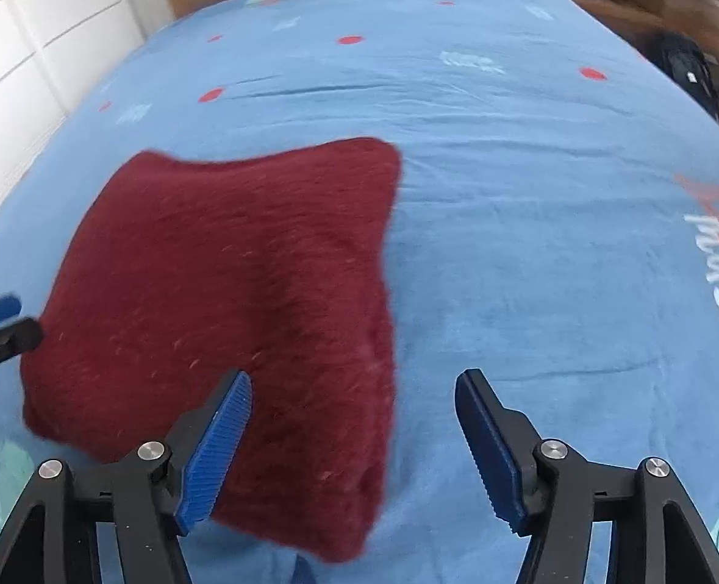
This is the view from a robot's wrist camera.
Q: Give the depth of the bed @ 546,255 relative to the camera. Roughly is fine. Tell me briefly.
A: 0.25 m or so.
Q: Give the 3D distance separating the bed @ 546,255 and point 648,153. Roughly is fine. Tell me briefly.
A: Approximately 0.21 m.
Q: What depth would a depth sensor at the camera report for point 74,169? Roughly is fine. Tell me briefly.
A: About 0.50 m from the camera.
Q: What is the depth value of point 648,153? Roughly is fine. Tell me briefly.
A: It's about 0.29 m away.
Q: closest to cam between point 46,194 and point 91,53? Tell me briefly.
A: Pretty sure it's point 46,194.
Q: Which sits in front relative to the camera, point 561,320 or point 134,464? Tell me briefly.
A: Should be point 134,464.
